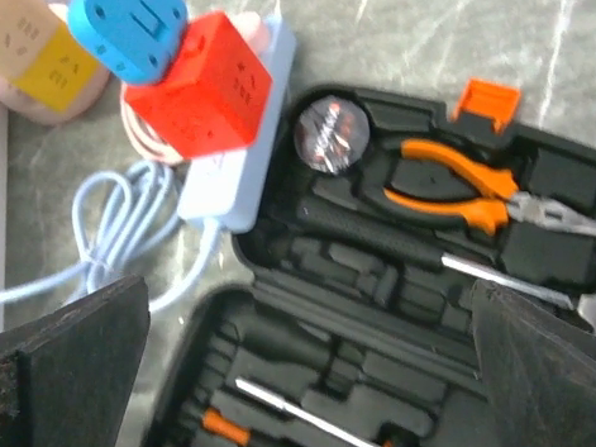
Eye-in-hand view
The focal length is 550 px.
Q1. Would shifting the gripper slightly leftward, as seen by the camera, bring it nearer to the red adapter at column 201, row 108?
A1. yes

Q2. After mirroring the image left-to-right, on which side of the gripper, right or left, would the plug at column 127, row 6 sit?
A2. right

